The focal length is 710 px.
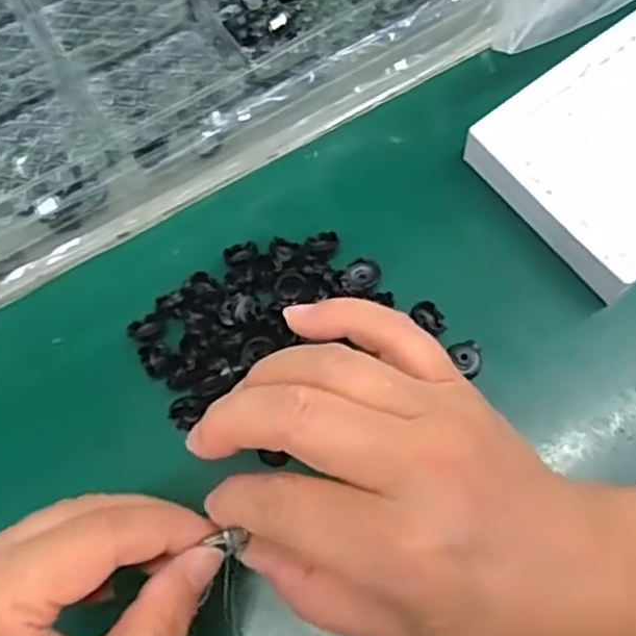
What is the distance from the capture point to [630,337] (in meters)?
0.31

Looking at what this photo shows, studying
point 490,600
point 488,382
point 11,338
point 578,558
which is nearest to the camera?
point 490,600

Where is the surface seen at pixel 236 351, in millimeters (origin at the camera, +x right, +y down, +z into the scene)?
(-34, 13, 306)

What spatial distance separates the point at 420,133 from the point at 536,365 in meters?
0.13

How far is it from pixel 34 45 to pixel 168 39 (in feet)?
0.22

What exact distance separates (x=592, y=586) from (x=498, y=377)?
10.8 cm

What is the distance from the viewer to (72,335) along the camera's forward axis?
1.100ft

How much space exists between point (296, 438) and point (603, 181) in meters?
0.22

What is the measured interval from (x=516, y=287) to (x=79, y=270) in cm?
20.4

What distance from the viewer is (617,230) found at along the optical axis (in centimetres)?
31.6

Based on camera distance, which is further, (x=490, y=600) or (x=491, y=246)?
(x=491, y=246)

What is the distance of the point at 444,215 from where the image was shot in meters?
0.33

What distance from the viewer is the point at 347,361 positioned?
210 mm

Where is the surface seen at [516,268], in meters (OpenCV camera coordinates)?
(0.090, -0.023, 0.316)

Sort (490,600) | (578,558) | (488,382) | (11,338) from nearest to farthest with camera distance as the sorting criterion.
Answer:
(490,600)
(578,558)
(488,382)
(11,338)

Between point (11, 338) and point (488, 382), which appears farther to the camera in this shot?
point (11, 338)

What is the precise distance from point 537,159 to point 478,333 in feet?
0.32

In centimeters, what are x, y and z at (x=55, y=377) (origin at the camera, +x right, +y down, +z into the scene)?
(-11.8, 2.6, 33.0)

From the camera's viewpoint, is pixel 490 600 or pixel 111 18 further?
pixel 111 18

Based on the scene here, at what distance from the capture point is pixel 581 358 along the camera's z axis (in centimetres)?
30.7

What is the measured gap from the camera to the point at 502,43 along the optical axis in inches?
12.63

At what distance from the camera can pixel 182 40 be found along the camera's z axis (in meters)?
0.34

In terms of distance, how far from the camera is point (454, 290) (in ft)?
1.04
